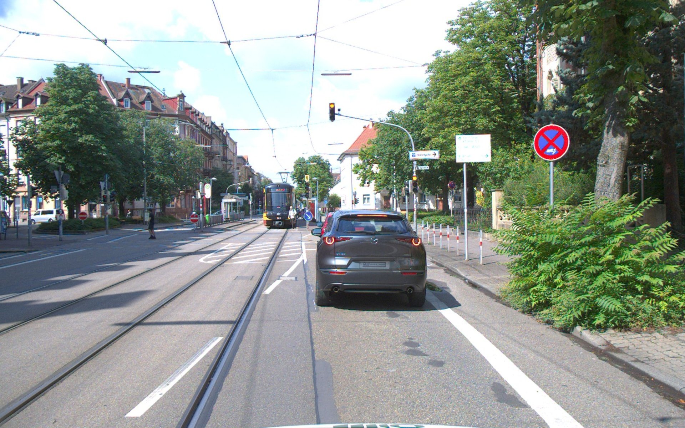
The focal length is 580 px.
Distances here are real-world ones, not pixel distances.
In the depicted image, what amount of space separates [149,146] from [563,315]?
64.8 meters

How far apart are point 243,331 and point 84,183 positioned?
44.8 metres

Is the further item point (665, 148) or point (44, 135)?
point (44, 135)

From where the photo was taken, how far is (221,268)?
50.2ft

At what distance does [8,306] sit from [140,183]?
192 feet

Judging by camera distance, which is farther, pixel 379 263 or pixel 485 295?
pixel 485 295

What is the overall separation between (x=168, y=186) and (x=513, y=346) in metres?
63.6

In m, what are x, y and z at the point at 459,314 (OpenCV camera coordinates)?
(1.70, 1.50, 8.75)

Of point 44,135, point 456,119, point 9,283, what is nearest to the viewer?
point 9,283

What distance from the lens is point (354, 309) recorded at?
901cm

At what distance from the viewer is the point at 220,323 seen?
25.3ft

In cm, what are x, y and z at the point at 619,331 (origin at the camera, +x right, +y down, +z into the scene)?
(340, 145, 722)

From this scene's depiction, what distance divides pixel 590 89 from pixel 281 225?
122 feet

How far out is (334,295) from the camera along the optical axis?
365 inches

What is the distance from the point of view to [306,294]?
34.8 ft

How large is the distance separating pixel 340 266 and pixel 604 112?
15.3ft

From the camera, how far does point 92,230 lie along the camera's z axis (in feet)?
147

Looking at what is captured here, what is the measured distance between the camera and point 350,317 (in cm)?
837

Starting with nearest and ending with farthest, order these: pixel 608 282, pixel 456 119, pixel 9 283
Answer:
pixel 608 282 → pixel 9 283 → pixel 456 119

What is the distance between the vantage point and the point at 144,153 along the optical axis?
192ft

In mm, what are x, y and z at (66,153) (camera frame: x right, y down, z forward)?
(-23078, -4462, 47260)

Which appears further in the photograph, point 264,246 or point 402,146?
point 402,146

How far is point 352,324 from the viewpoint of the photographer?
25.7ft
